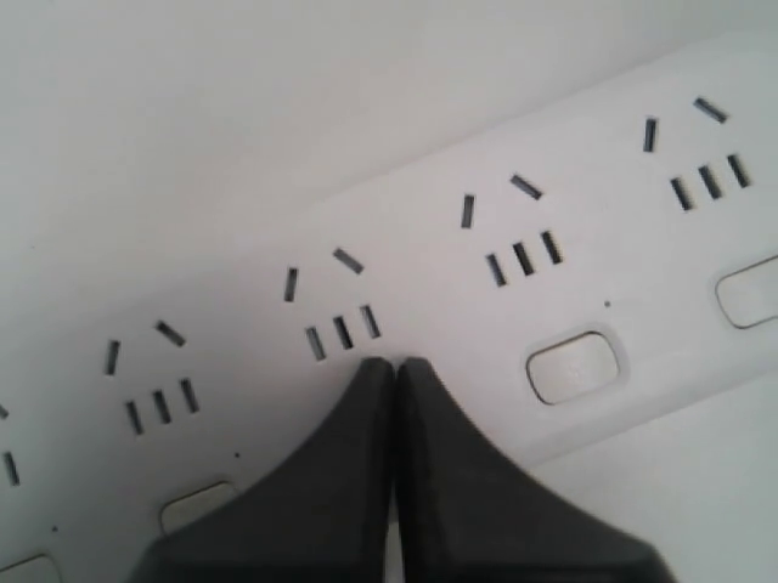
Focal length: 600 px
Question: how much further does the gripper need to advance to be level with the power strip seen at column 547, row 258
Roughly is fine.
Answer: 2 centimetres ahead.

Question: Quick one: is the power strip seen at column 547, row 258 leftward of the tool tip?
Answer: no

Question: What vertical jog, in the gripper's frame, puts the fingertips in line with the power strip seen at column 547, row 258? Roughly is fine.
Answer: Shift 3 centimetres up.

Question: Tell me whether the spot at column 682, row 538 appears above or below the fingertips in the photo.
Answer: In the photo, the spot at column 682, row 538 is below the fingertips.

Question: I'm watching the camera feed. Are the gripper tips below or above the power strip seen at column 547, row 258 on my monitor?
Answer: The gripper tips appear below the power strip seen at column 547, row 258 in the image.

